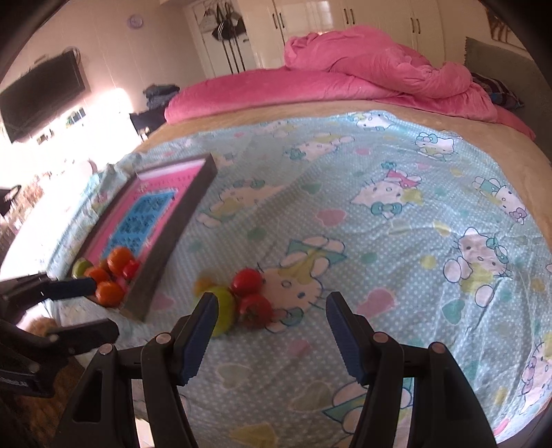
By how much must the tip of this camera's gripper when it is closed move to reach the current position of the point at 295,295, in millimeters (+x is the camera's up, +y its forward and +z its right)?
(-15, 64, 19)

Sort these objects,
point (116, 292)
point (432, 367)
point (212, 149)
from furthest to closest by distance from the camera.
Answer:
point (212, 149), point (116, 292), point (432, 367)

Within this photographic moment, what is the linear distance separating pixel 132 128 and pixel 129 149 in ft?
0.63

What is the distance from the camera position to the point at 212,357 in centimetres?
16.7

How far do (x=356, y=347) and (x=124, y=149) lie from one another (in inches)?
70.04

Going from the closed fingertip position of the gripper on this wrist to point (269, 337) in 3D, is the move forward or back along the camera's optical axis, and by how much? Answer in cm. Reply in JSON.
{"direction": "forward", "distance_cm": 4.1}

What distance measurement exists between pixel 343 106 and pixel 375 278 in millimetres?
547

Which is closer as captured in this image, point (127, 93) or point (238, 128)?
point (238, 128)

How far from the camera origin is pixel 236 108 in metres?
0.65

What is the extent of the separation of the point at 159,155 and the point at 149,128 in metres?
1.28

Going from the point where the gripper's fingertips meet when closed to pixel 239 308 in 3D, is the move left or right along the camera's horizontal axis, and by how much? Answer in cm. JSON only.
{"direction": "left", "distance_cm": 3.1}

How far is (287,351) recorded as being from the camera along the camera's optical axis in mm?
158

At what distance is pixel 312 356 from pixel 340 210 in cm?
17.0

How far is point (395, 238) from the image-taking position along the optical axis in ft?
0.66

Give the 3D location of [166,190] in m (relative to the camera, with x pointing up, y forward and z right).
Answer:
(0.096, 0.356, -0.203)

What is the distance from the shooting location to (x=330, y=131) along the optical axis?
15.40 inches

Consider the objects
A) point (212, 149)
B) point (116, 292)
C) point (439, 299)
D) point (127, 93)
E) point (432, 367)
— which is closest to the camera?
point (432, 367)

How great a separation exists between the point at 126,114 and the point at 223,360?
180.7cm

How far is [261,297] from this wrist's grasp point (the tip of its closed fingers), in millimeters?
56

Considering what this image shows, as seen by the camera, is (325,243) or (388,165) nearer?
(325,243)

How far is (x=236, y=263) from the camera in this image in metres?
0.23

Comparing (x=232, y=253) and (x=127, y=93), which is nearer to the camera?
(x=232, y=253)

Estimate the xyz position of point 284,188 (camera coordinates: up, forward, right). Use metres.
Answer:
(0.075, 0.294, 0.016)

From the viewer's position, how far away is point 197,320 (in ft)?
0.29

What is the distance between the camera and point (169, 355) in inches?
2.64

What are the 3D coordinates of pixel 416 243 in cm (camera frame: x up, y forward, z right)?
(-0.2, 19.0, 15.3)

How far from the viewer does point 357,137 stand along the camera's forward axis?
35.8 centimetres
